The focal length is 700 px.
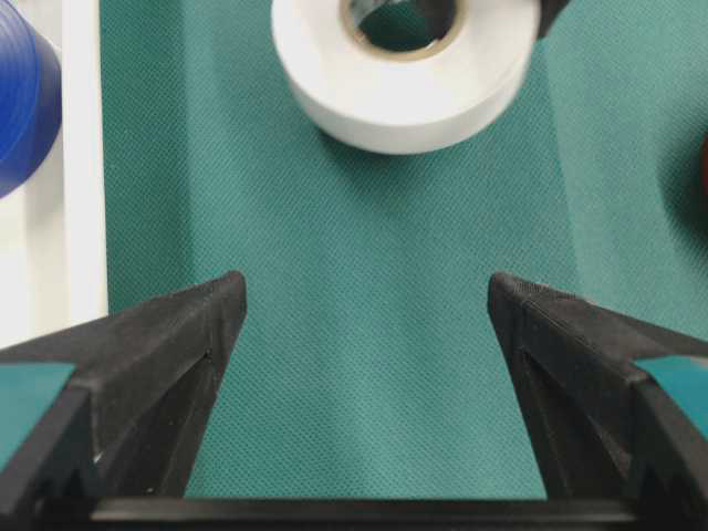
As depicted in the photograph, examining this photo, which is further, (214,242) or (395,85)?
(214,242)

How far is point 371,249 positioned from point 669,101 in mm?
107

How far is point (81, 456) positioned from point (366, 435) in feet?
0.44

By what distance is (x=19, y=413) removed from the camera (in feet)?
0.30

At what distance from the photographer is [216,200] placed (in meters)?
0.23

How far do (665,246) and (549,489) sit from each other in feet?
0.39

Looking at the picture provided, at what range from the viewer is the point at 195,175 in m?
0.23

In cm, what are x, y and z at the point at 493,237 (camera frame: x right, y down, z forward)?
(4.8, -0.7, 22.2)

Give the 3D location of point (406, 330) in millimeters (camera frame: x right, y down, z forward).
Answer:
(20, 22, 220)

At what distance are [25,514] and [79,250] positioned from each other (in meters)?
0.11

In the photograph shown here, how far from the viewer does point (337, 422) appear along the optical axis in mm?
217

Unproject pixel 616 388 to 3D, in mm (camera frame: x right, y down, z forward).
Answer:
(38, 18, 98)

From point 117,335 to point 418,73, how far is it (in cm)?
11.7

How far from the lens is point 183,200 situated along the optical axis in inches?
9.08

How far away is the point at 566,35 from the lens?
0.23 m

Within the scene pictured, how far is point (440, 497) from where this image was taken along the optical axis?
0.695ft

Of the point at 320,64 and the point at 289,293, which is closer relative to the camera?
the point at 320,64

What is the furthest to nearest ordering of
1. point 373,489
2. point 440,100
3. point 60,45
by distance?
point 60,45 > point 373,489 > point 440,100

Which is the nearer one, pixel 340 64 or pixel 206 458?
pixel 340 64

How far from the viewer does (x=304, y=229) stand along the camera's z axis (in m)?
0.23

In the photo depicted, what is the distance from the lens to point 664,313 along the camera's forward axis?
215mm

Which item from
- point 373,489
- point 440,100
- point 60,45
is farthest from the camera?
point 60,45

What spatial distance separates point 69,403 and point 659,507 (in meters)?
0.08
